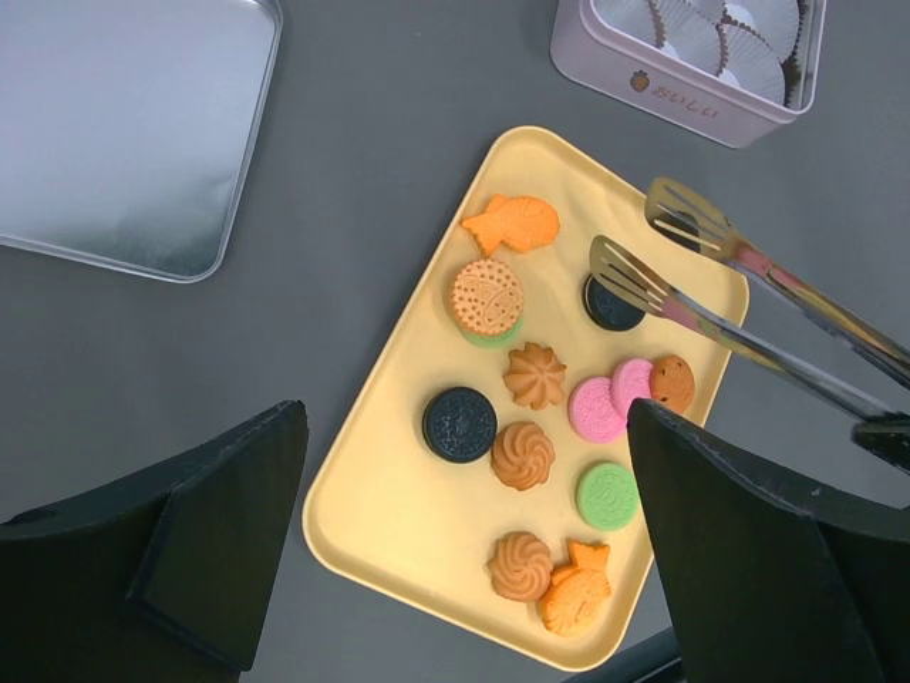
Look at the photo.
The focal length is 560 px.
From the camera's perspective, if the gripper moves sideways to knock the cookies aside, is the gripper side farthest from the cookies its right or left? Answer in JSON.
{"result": "left"}
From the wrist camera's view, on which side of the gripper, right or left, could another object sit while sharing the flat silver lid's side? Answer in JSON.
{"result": "left"}
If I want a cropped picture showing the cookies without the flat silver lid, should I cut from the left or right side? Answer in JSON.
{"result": "left"}
